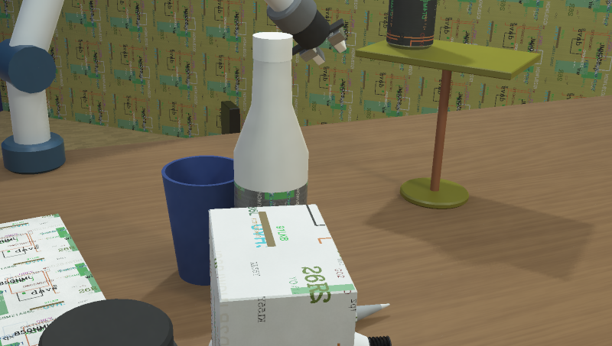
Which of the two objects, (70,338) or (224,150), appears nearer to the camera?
(70,338)

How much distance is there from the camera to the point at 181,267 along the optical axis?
628 millimetres

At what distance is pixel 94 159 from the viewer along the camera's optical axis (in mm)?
914

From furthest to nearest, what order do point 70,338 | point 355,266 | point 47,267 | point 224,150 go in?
point 224,150
point 355,266
point 47,267
point 70,338

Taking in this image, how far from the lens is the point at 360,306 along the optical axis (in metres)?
0.576

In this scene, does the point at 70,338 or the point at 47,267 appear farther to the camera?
the point at 47,267

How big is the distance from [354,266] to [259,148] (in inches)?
7.64

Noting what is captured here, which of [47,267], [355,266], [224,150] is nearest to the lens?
[47,267]

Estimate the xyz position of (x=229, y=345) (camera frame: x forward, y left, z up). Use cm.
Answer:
(31.5, 3.5, -7.9)

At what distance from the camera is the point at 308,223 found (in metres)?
0.381

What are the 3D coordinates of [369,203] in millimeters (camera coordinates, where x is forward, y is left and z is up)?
(807, -74, -36)

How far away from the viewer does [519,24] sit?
2788mm

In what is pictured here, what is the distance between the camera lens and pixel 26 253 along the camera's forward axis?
0.605 meters

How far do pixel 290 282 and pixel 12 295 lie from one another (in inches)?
12.39

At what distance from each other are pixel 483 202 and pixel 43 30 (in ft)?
1.833

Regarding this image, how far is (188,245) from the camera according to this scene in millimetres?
609

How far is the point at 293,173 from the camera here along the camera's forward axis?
0.538 metres

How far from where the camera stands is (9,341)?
1.599ft

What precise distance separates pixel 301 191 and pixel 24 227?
28.1 centimetres

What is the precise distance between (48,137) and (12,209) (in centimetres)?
13.9

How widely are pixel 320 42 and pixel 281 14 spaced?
0.087m

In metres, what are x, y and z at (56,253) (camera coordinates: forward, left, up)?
(0.607, 0.217, -0.070)
